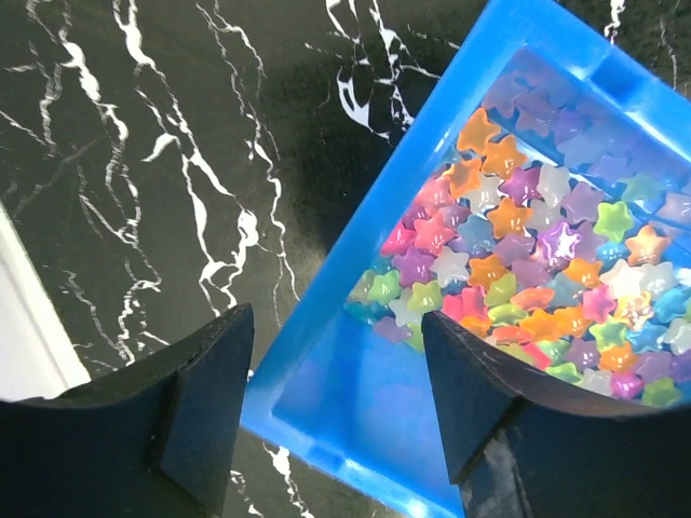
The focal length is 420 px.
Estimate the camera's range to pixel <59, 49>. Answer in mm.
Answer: approx. 217 mm
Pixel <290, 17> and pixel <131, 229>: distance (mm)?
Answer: approx. 146 mm
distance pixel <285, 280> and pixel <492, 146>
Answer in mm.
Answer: approx. 133 mm
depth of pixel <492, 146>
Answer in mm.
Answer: approx. 204 mm
